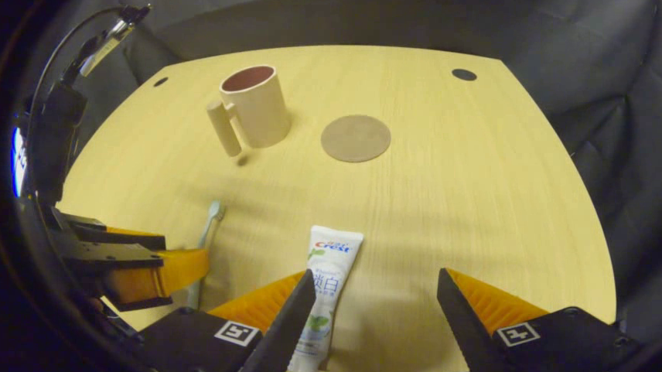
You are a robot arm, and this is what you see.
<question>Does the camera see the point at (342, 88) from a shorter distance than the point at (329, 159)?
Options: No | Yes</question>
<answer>No</answer>
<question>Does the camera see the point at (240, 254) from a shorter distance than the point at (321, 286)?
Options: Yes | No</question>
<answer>No</answer>
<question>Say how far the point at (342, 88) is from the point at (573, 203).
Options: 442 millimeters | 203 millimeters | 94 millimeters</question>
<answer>442 millimeters</answer>
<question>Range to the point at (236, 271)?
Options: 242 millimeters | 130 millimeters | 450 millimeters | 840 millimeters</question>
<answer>242 millimeters</answer>
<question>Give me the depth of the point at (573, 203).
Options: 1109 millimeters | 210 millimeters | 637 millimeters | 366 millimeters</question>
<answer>210 millimeters</answer>
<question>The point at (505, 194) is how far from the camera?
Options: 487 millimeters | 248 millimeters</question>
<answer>248 millimeters</answer>
